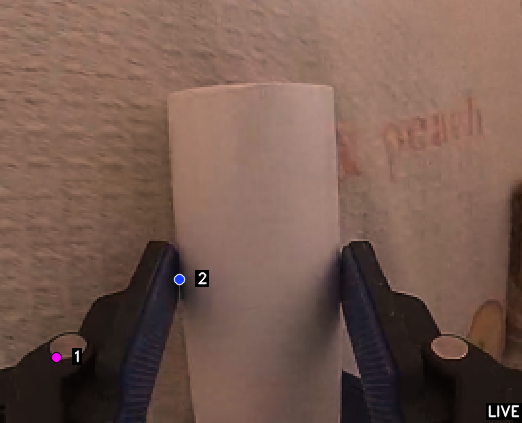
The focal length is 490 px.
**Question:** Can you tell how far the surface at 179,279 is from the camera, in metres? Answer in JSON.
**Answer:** {"estimate_m": 0.121}

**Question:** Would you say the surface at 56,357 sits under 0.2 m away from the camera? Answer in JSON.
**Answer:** {"estimate": true}

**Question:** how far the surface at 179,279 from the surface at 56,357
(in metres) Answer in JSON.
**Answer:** {"estimate_m": 0.046}

